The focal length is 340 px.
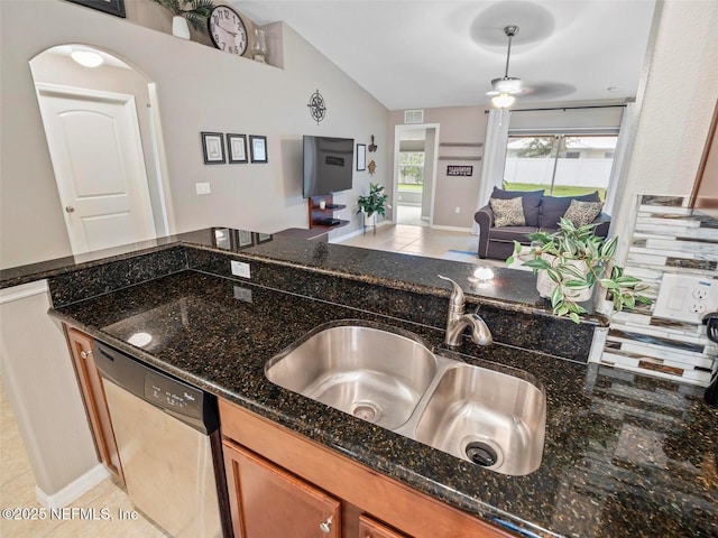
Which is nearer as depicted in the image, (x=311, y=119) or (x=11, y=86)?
(x=11, y=86)

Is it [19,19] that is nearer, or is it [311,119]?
[19,19]

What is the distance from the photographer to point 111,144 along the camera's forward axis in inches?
133

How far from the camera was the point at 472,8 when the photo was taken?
3.26 m

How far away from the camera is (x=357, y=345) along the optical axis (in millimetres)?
1245

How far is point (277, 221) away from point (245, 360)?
11.9ft

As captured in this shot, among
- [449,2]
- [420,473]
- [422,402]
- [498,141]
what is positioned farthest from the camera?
[498,141]

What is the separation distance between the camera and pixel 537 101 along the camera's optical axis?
19.1 feet

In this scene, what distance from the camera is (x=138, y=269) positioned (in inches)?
63.2

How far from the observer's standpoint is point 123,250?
63.8 inches

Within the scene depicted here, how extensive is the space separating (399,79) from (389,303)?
516 centimetres

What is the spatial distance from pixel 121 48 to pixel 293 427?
3.18m

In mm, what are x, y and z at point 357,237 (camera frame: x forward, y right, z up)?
(6441, -32, 600)

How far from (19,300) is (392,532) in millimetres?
1489

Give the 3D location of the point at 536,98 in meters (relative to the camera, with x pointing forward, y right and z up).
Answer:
(5.64, 2.93, 2.81)

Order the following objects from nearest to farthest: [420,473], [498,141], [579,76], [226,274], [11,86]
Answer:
[420,473] < [226,274] < [11,86] < [579,76] < [498,141]

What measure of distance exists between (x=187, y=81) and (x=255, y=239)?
2210mm

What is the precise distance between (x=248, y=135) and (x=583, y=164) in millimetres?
5591

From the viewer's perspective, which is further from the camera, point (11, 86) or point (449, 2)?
point (449, 2)

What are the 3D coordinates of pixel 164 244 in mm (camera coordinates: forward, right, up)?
(1735, -984, 122)

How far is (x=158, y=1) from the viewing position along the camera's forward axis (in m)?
2.83

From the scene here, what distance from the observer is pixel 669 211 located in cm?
84

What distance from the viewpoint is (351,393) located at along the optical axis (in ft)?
3.97
